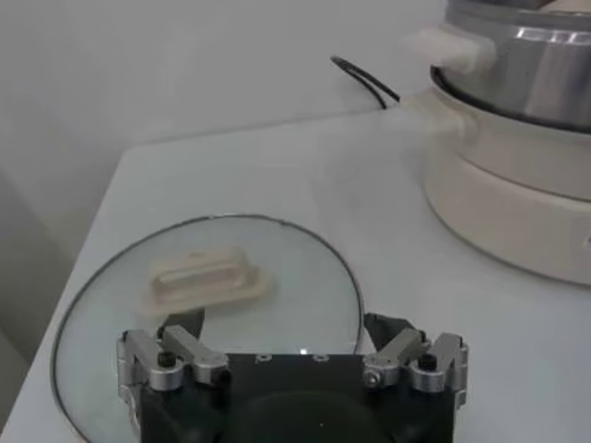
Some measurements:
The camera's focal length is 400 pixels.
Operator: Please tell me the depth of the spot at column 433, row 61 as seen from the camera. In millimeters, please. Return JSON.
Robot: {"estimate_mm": 327}
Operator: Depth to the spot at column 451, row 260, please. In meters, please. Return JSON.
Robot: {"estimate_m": 0.41}
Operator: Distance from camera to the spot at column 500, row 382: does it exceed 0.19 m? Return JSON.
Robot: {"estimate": true}
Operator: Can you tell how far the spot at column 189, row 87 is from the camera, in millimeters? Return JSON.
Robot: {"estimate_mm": 616}
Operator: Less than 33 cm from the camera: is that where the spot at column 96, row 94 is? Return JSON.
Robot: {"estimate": false}
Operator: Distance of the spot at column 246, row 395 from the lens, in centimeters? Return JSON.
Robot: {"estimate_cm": 14}
